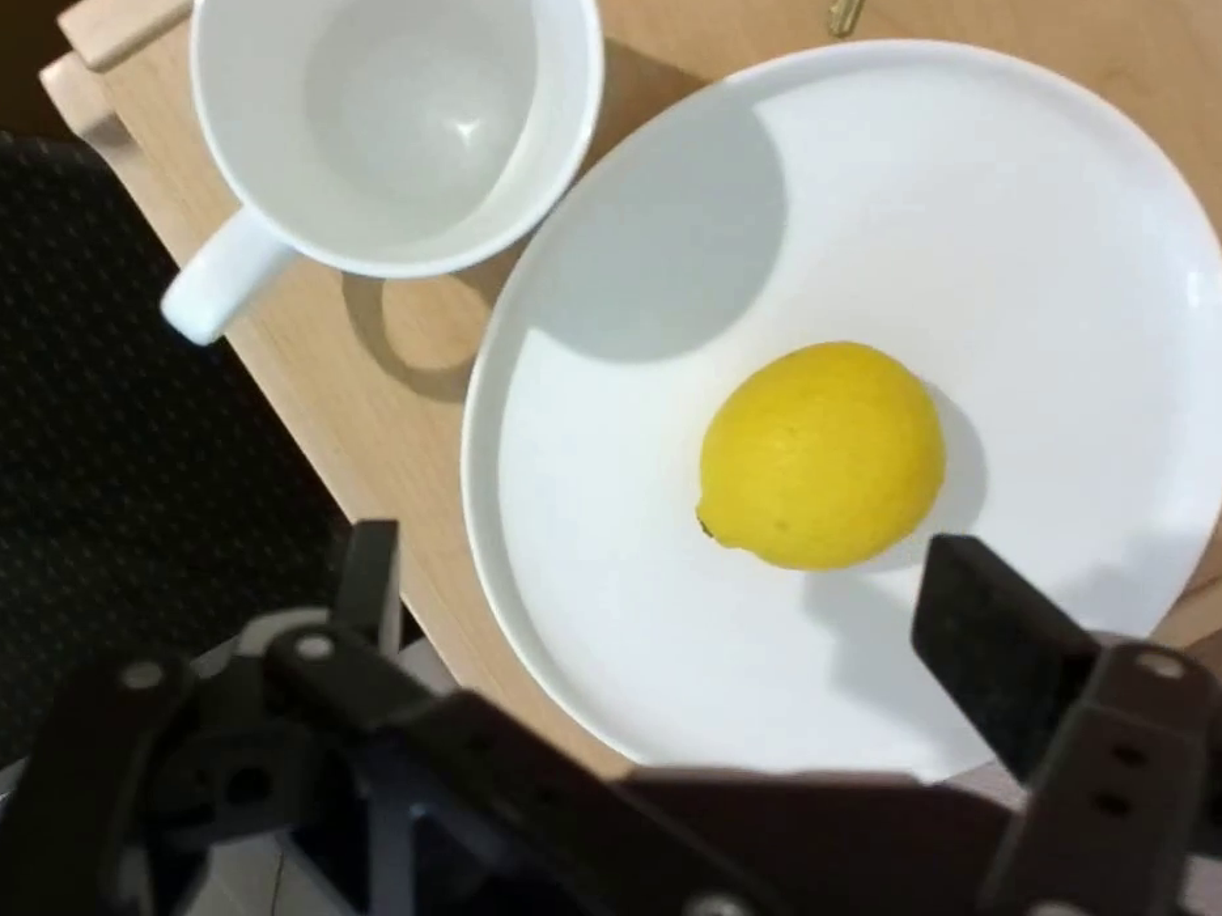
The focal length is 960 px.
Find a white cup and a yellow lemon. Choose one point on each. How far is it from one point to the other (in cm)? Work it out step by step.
White cup: pixel (402, 145), depth ≈ 30.3 cm
Yellow lemon: pixel (819, 459), depth ≈ 27.9 cm
Gap across the image ≈ 15.8 cm
Depth gap = 30.3 − 27.9 = 2.4 cm
Total distance = √(gap across the image² + depth gap²) = √(15.8² + 2.4²) = 16.0 cm
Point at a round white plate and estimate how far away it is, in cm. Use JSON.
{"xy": [1069, 301], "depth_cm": 32.2}
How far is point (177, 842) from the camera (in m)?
0.108
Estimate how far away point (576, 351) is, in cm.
32.2
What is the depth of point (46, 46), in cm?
56.1
